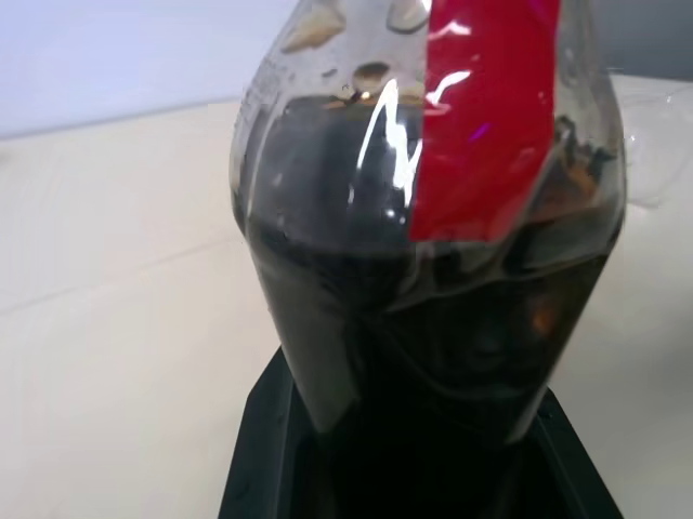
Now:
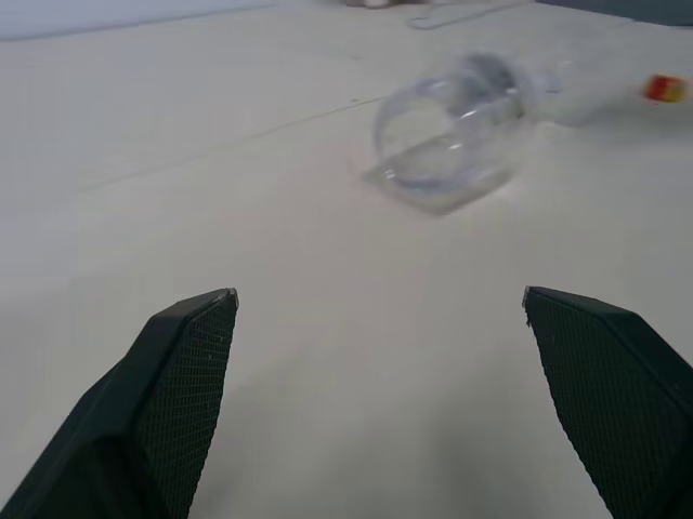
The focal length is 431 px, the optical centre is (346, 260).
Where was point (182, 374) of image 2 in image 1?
on the gripper
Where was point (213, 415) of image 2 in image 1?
on the gripper
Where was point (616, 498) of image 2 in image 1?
on the gripper
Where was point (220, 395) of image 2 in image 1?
on the gripper
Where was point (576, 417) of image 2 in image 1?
on the gripper
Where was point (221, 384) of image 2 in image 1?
on the gripper
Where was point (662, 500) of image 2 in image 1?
on the gripper
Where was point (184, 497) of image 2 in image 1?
on the gripper
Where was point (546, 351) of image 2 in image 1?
on the gripper
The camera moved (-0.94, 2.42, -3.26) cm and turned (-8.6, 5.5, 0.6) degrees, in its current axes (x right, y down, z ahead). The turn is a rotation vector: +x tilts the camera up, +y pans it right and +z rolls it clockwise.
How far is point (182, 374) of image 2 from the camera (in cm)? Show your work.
Match in image 1: it moves with the camera, so can't triangulate
Depth: about 7.0 cm
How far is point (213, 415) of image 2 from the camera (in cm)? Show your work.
Match in image 1: it moves with the camera, so can't triangulate
Depth: about 8.4 cm
